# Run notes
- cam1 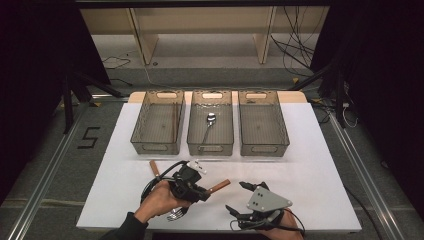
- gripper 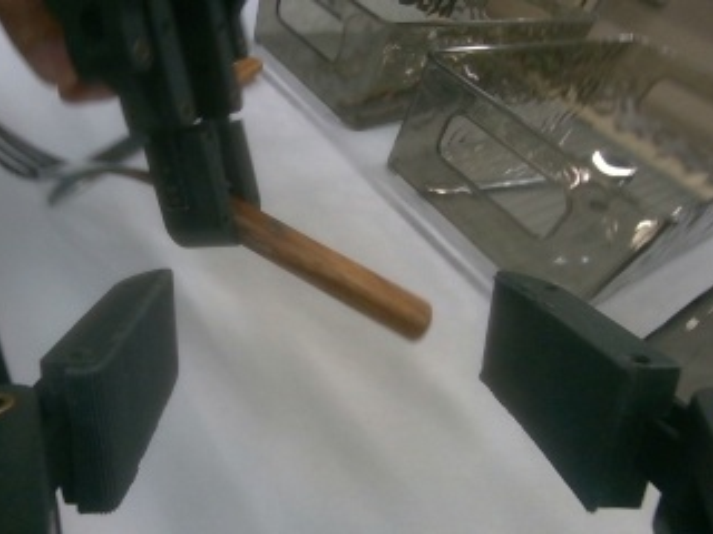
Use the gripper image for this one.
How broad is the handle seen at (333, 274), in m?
0.013 m

